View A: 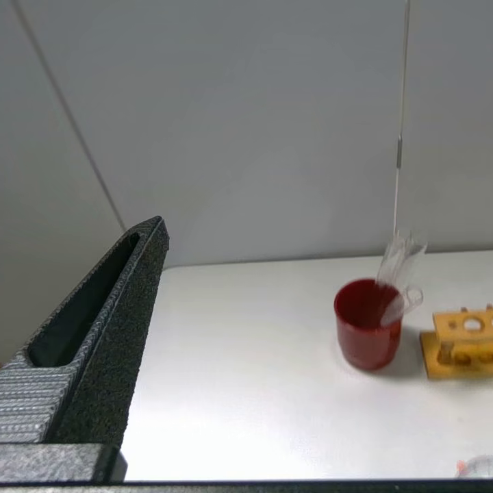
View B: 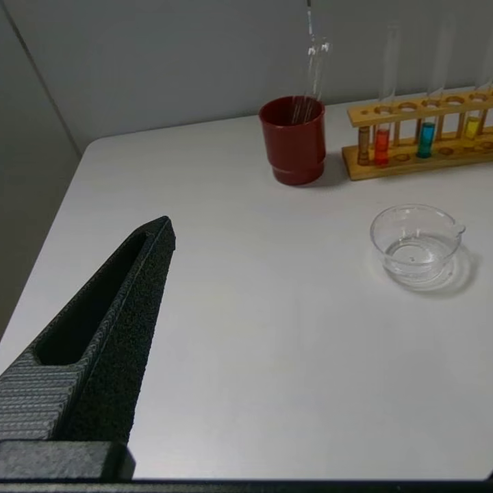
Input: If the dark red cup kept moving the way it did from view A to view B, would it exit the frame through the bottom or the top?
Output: The top
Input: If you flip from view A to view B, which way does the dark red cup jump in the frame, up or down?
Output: Up
